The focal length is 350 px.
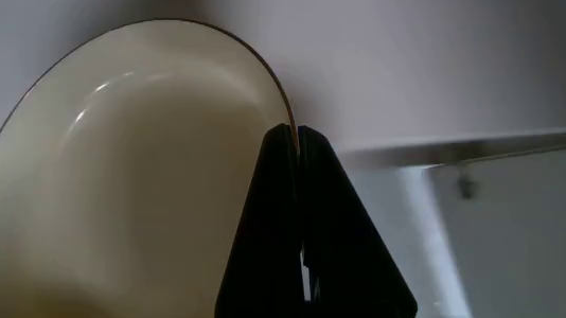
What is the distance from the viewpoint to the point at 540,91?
0.183m

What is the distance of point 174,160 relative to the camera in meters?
0.158

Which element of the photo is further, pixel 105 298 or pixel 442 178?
pixel 442 178

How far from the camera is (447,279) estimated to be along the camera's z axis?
22.26 inches

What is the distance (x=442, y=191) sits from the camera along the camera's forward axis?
441mm

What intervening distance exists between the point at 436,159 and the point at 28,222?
421 millimetres

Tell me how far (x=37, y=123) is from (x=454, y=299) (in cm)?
60.8

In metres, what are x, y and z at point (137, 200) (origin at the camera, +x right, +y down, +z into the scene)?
(-0.068, 0.020, 0.160)

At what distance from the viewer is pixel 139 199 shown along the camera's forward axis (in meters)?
0.160

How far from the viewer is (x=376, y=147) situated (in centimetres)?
19.4

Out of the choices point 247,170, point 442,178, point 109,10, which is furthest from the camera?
point 442,178

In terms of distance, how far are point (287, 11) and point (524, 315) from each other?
0.339 meters

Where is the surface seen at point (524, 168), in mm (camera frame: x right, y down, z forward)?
(186, 7, 273)

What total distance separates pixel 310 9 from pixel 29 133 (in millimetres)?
161

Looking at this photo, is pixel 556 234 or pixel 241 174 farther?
pixel 556 234

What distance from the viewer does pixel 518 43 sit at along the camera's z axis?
0.186 m

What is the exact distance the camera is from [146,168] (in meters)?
0.161

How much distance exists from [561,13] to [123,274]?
255mm

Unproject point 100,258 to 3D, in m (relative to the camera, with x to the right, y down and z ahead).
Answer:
(-0.083, 0.045, 0.155)

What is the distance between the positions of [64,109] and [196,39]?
0.075 metres

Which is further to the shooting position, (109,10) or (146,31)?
(109,10)

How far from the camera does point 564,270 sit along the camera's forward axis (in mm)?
253

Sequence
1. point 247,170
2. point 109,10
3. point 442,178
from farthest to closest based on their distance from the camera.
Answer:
point 442,178 > point 109,10 > point 247,170
